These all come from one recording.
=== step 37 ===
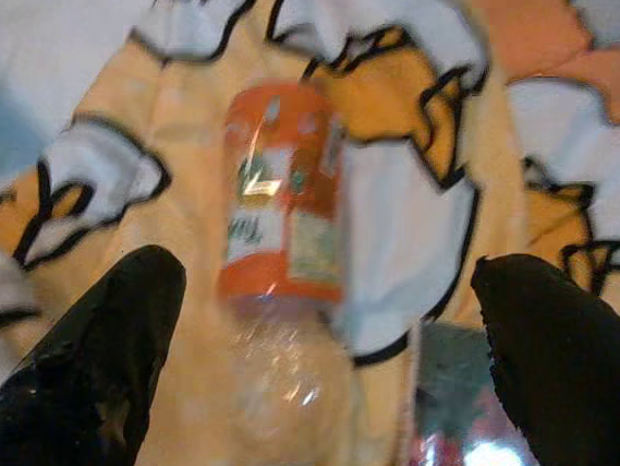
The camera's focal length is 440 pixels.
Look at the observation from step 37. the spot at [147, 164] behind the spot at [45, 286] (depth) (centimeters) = 3.5
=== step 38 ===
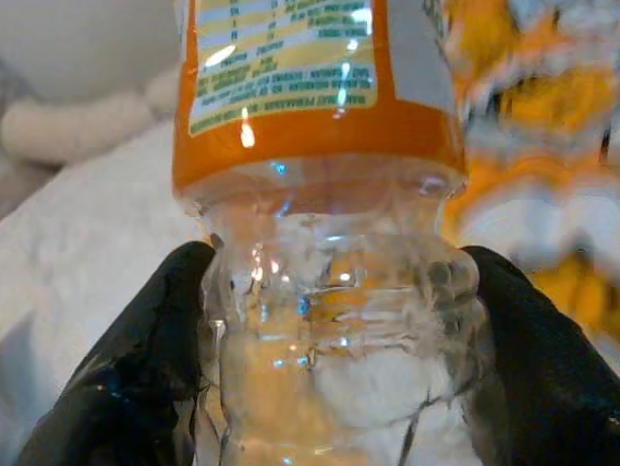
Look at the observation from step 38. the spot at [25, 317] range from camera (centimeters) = 60.6
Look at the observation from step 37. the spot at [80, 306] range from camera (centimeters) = 7.0
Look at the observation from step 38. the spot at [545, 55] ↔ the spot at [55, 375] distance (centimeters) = 62.5
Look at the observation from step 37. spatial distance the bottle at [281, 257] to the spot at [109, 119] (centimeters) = 12.0
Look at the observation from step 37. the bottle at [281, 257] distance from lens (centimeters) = 18.3
